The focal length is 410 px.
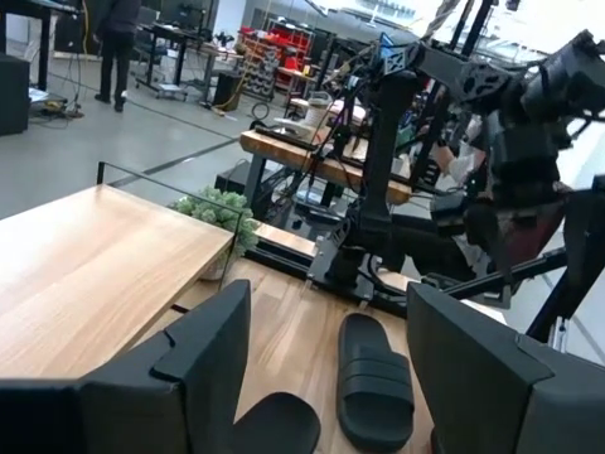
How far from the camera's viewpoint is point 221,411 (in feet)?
0.256

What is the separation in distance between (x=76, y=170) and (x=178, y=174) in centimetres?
80.7

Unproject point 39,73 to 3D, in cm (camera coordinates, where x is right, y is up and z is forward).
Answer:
(-263.3, 153.3, 402.3)

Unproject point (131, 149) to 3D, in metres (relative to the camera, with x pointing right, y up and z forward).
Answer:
(-1.573, 0.713, 3.728)

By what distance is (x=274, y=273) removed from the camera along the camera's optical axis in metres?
0.799

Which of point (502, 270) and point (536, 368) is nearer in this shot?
point (536, 368)

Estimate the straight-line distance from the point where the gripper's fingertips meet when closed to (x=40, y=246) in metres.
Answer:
0.394

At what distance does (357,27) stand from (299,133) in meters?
3.016

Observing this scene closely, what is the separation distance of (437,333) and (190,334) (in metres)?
0.049

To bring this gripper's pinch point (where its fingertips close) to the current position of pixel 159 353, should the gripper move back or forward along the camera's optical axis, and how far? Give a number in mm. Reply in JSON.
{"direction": "back", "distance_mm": 44}

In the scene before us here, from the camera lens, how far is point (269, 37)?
15.761 ft

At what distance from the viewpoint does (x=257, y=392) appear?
51.0 cm

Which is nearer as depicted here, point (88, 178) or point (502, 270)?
point (502, 270)

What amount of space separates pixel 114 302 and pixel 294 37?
4.932 m

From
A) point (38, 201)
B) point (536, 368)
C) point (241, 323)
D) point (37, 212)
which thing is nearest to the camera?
point (536, 368)

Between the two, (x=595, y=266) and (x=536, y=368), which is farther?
(x=595, y=266)

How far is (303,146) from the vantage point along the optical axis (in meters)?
1.989

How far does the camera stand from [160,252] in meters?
0.455

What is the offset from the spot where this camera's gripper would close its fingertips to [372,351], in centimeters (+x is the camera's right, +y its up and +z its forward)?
(8.7, -15.0, 44.9)

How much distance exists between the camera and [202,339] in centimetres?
7.1

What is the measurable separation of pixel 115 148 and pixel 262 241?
327.7 cm

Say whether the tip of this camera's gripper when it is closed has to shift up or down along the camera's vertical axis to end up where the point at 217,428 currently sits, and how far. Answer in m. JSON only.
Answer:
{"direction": "down", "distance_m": 0.018}

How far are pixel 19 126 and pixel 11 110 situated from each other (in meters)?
0.154

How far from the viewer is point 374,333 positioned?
619 mm

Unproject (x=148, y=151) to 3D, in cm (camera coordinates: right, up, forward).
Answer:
(-144.2, 69.9, 378.4)

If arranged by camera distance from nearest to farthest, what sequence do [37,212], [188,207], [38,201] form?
1. [37,212]
2. [188,207]
3. [38,201]

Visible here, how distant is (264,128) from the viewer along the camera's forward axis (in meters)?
2.097
